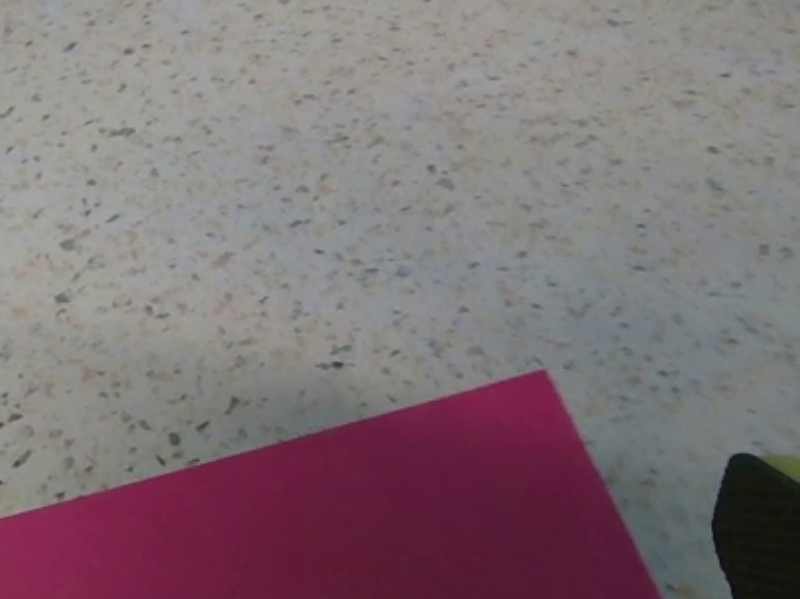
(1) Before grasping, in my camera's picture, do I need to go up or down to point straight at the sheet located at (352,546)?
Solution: Down
